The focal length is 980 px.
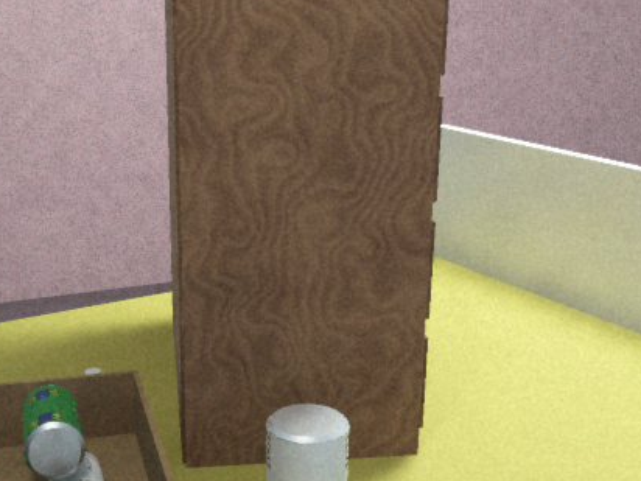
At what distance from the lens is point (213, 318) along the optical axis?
961 mm

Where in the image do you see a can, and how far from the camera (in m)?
[52,433], 0.848 m

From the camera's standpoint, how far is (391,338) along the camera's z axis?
0.998m

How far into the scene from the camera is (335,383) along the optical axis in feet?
3.287

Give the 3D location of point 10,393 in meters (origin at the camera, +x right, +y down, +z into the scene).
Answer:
(-0.324, 0.159, 1.011)

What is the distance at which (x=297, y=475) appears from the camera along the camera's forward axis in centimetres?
84.4

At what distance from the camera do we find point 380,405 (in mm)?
1017

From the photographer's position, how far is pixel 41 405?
905 millimetres

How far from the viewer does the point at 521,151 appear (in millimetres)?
1553

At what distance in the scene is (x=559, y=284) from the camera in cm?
152.4

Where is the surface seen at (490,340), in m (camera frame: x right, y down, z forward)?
(0.238, 0.140, 1.370)
